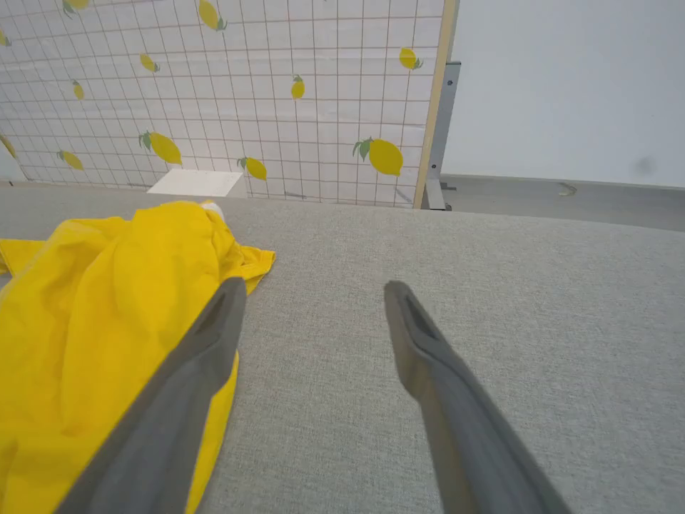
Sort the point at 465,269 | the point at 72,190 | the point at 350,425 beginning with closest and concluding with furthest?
the point at 350,425
the point at 465,269
the point at 72,190

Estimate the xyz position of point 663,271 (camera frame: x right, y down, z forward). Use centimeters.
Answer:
(27.7, 1.3, 32.5)

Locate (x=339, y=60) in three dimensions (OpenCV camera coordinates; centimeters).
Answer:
(-0.6, -41.2, 73.6)

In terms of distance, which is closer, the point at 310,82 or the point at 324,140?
the point at 310,82

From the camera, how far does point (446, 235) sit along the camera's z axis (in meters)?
0.356

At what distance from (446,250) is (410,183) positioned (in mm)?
597

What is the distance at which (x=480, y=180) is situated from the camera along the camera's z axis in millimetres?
1079

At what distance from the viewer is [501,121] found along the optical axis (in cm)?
96.5

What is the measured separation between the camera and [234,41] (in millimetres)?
730

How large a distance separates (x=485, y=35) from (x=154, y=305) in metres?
0.955

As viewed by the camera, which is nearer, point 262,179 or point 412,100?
point 412,100

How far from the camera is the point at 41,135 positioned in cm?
93.4

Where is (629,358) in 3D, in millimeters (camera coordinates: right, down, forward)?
(189, 67, 248)

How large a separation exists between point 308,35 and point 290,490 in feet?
2.580

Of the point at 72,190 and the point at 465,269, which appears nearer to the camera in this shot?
the point at 465,269

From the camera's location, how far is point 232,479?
0.178 metres

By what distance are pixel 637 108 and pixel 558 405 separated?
1.011m

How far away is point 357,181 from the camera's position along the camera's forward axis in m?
0.913

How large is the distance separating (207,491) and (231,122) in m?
0.840

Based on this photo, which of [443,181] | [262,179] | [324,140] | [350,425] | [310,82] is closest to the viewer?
[350,425]

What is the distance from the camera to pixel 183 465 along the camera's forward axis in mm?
63

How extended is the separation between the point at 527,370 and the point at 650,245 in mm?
229

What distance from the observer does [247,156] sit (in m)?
0.904
